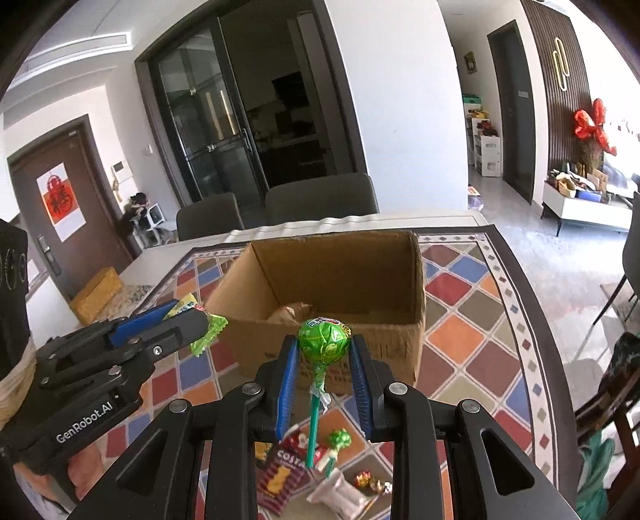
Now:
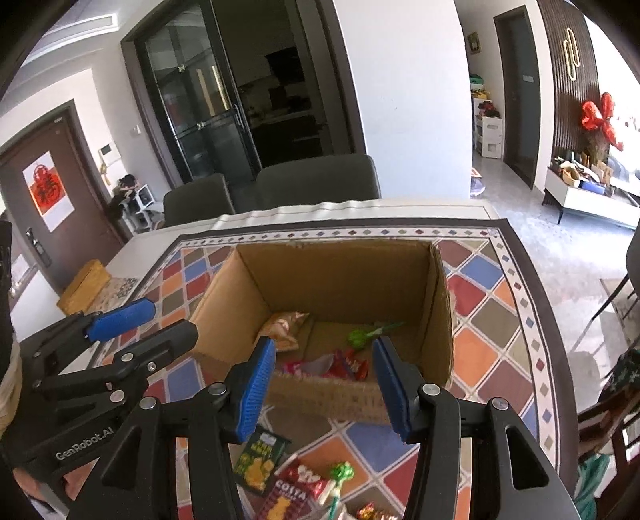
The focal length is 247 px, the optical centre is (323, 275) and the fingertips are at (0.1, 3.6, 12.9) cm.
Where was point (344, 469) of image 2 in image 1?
[341, 434]
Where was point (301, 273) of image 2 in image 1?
[305, 264]
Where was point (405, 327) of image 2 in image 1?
[397, 314]
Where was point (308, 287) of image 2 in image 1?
[311, 277]
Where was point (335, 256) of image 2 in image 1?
[335, 249]
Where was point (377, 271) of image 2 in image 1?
[368, 260]
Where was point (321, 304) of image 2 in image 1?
[323, 296]
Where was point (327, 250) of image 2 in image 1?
[328, 243]
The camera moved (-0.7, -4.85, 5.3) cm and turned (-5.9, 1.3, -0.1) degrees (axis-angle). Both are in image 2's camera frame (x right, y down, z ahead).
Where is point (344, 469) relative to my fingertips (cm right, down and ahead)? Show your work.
In image 1: (341, 434)
Lens distortion: too large to triangulate
Depth: about 19.6 cm
Right of the camera: about 2.2 cm
Down from the camera: about 20.0 cm
From the fingertips = (right, down, depth) - fingertips = (2.2, 20.0, 19.6) - (0.1, 3.6, 12.9) = (2.1, 16.4, 6.7) cm
Between the fingers? no
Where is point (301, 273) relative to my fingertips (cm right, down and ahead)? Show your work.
In image 1: (305, 264)
Lens distortion: small
Corrected for the turn = (305, 264) rotated by (5.9, -1.3, 0.1) degrees = (299, 238)
Disparity in y = 238 - 273 = -35 px
Pixels from centre = 238 - 275 = -37 px
Depth = (focal length * move down - pixels from centre * move ahead) / disparity = (247 * (-4.85) - (-37) * 5.3) / (-35) = (-1197.95 - (-196.1)) / (-35) = -1001.85 / (-35) = 28.6 cm
Right of the camera = (x - centre x) * depth / focal length = (301 - 323) * 28.6 / 247 = -2.5 cm
Down from the camera = (y - centre y) * depth / focal length = (273 - 275) * 28.6 / 247 = -0.2 cm
From the fingertips = (right, down, depth) - fingertips = (-2.5, -0.2, 28.6) - (0.1, 3.6, 12.9) = (-2.6, -3.8, 15.7) cm
Between the fingers? no
